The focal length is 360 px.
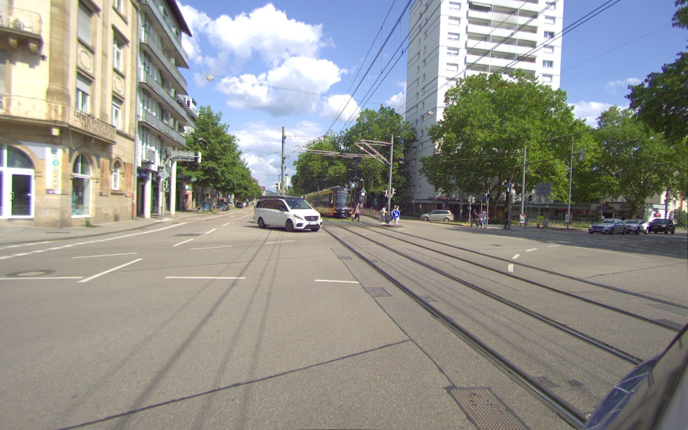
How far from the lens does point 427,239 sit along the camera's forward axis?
1727 cm

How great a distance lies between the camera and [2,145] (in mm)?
15831

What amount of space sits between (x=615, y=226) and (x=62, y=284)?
1507 inches

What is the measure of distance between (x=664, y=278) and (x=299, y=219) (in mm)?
14528

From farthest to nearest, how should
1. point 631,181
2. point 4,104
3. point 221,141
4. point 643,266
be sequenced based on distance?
point 631,181, point 221,141, point 4,104, point 643,266

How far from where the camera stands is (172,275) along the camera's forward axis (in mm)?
7244

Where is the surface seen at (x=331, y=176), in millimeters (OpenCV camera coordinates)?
(-1589, -7188, 76687)

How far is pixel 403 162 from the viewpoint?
75.2 metres

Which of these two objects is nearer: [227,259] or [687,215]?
[227,259]

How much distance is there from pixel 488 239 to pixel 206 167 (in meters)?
37.2

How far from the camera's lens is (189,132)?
47.1 m

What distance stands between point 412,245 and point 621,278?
6.59 metres

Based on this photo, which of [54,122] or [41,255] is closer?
[41,255]

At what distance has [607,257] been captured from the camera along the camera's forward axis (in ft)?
41.5

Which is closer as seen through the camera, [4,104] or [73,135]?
[4,104]

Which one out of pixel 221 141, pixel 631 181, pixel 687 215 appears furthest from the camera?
pixel 687 215

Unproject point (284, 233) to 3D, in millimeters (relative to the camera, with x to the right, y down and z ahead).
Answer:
(-2796, 1124, 18058)

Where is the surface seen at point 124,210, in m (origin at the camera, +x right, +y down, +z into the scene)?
(-14.44, 0.01, 23.89)

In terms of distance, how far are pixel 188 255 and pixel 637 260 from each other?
1475 cm

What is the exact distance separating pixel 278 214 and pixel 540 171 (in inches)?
1458

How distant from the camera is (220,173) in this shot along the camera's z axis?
46298mm

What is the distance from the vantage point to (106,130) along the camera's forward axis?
2018 centimetres

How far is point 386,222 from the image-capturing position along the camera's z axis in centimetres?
3285
